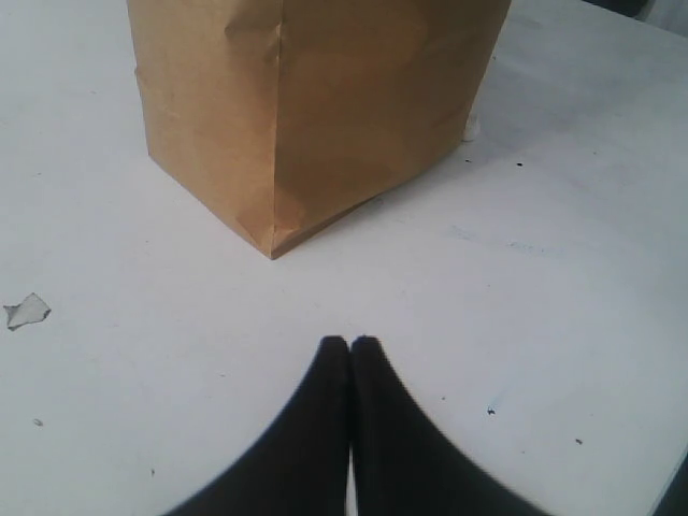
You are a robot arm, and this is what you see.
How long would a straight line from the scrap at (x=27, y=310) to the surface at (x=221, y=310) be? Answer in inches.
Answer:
3.7 in
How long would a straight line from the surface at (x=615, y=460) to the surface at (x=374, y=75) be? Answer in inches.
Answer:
8.8 in
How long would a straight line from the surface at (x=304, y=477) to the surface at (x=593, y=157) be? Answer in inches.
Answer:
18.2 in
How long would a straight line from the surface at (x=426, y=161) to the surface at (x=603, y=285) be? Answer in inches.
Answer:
5.6 in
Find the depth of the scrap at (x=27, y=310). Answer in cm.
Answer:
26.7 cm
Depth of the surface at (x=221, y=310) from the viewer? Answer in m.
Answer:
0.283 m
